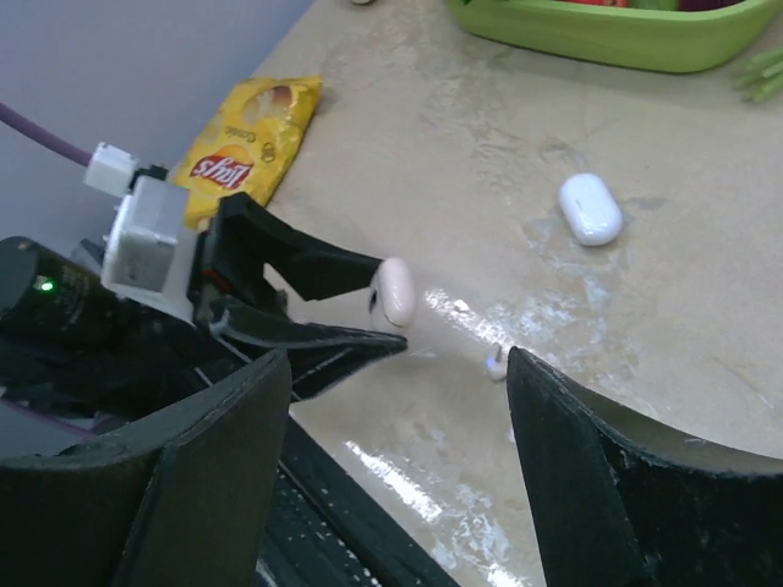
What's the forward offset of the separate white oval pod at (593,214) from the fingertips along the tool axis?
=> Approximately 21.8 cm
Relative to the TCP, is the separate white oval pod at (593,214) off to the right? Answer yes or no.
=> Yes
